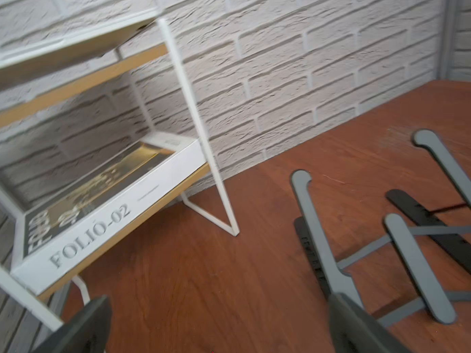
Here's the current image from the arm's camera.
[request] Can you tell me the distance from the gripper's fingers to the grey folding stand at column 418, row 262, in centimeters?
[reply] 27.8 cm.
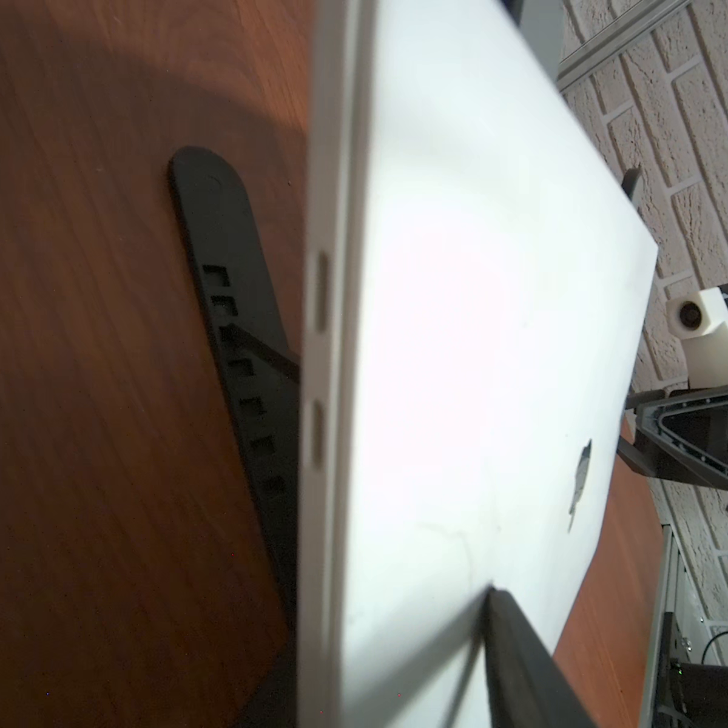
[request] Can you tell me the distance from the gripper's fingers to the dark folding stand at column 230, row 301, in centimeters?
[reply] 11.8 cm.
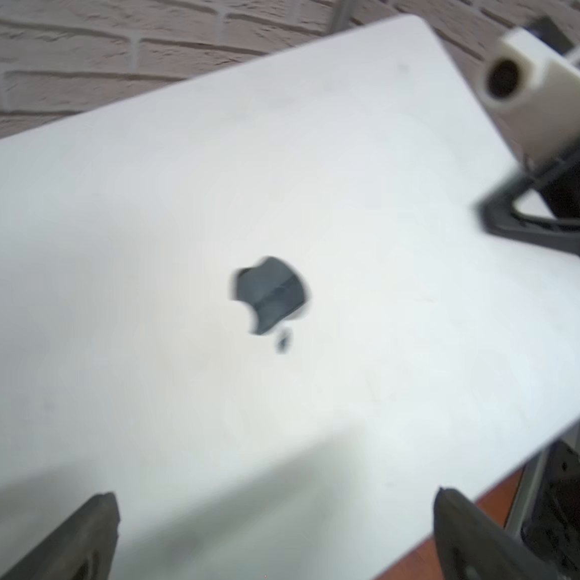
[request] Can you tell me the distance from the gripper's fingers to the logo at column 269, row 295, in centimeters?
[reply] 8.0 cm.
